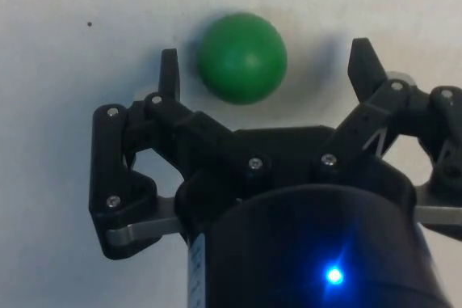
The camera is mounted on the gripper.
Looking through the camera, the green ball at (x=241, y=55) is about 21.9cm away.
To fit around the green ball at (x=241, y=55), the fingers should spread 4.1cm.
